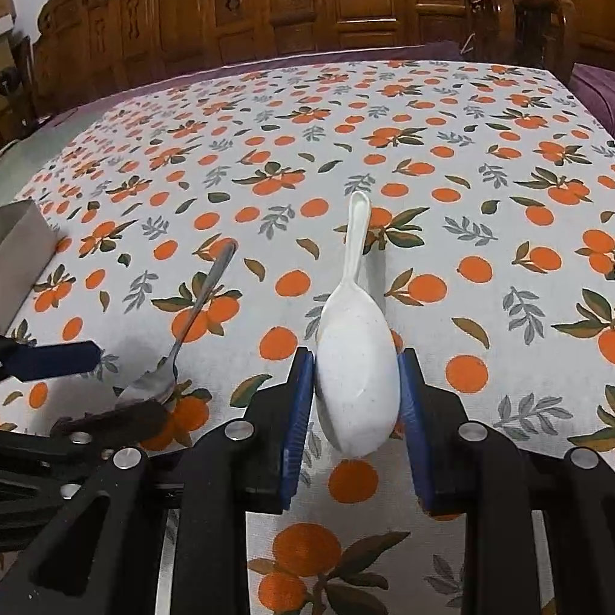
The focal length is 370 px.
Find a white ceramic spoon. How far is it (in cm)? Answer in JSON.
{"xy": [358, 385], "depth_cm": 10.9}
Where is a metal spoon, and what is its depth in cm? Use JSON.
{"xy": [157, 383], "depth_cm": 17.9}
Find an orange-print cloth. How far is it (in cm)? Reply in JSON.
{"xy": [543, 287], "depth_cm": 20.1}
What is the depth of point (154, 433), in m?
0.14
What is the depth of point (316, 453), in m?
0.15
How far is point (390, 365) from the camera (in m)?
0.12
